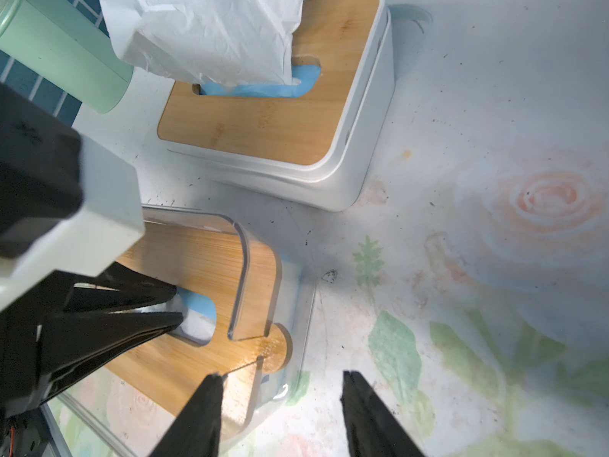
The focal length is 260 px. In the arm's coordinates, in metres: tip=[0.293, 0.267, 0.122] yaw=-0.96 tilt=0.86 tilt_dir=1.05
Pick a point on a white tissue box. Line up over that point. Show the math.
White tissue box: at (354, 158)
Spot straight below the gripper: (343, 352)
Error right in the picture ~ 0.025 m
Error up in the picture ~ 0.119 m
Picture right, in the arm's axes = (cos(yaw), sin(yaw)) = (cos(-0.96), sin(-0.96)) = (0.574, -0.819)
Picture up, in the arm's axes = (-sin(yaw), cos(yaw)) = (0.819, 0.574)
Move = error right * picture right + error up * picture up = 0.025 * (0.574, -0.819) + 0.119 * (0.819, 0.574) = (0.112, 0.048) m
Goal = tip + move = (0.293, 0.267) + (0.112, 0.048) = (0.405, 0.315) m
Distance to move = sqrt(0.112**2 + 0.048**2) = 0.122 m
Lined up before the move (within 0.02 m)? 0.122 >= 0.02, so no
